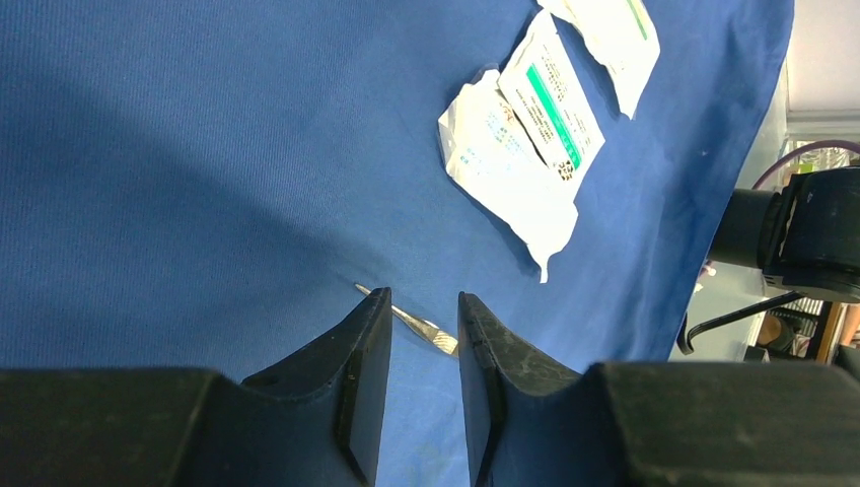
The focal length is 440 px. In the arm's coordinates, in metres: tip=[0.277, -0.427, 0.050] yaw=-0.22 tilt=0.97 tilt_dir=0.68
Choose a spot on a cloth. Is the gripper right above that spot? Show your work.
Cloth: at (225, 182)
Spot straight below the gripper: (377, 284)
Error right in the picture ≈ -0.053 m
Error up in the picture ≈ 0.040 m
Picture right, in the arm's axes = (cos(yaw), sin(yaw)) = (cos(-0.22), sin(-0.22)) = (0.976, -0.218)
Picture up, in the arm's axes = (-sin(yaw), cos(yaw)) = (0.218, 0.976)
Move = error right · picture right + error up · picture up = -0.053 · (0.976, -0.218) + 0.040 · (0.218, 0.976) = (-0.043, 0.051) m
New position = tip + move = (0.277, -0.427) + (-0.043, 0.051) = (0.234, -0.376) m
Length of the move = √((-0.043)² + 0.051²) = 0.067 m
Lined up (within 0.02 m)? 0.067 ≥ 0.02, so no
